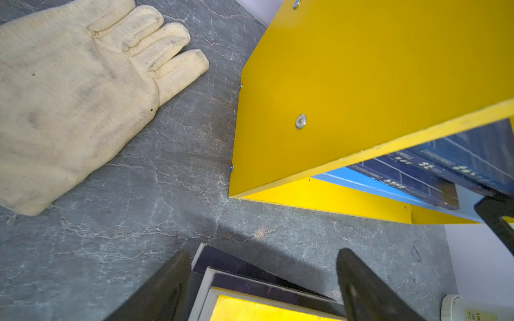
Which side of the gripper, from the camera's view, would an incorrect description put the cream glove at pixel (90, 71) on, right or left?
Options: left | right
right
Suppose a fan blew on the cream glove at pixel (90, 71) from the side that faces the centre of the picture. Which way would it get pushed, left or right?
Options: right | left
left
